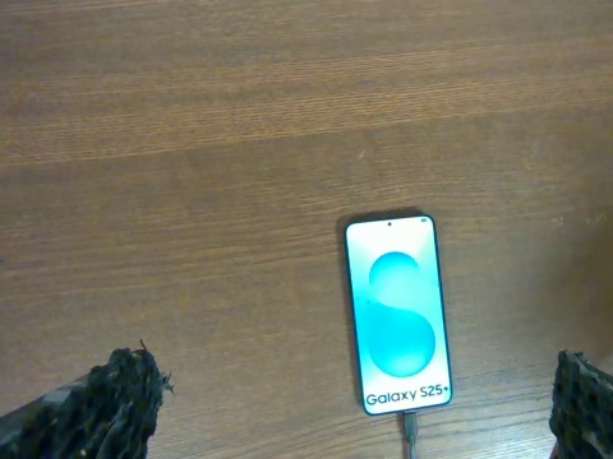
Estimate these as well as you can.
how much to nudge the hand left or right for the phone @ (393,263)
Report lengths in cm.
2.4 to the right

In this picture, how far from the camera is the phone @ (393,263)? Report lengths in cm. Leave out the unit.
33.9

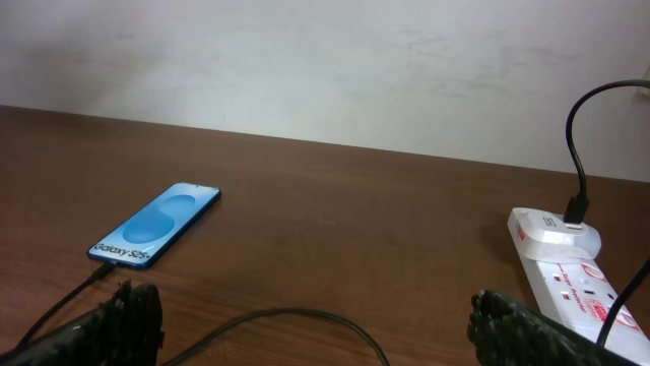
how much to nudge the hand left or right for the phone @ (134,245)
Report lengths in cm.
20.3 to the left

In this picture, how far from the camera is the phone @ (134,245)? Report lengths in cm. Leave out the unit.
35.2

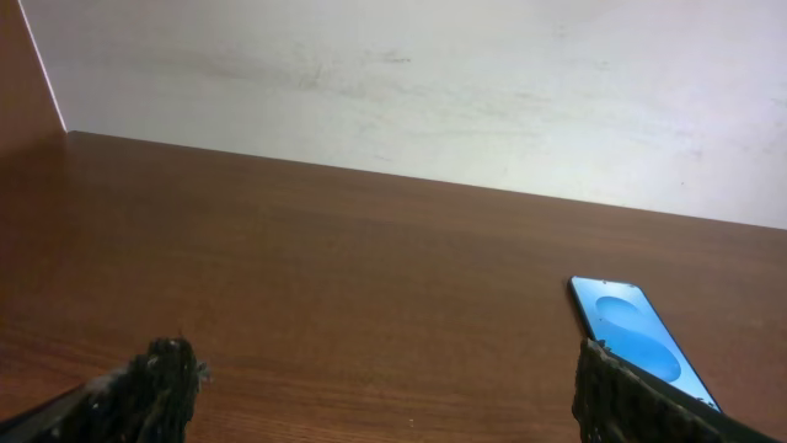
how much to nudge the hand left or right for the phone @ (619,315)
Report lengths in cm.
21.2 to the right

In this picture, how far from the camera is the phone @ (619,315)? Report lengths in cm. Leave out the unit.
37.4

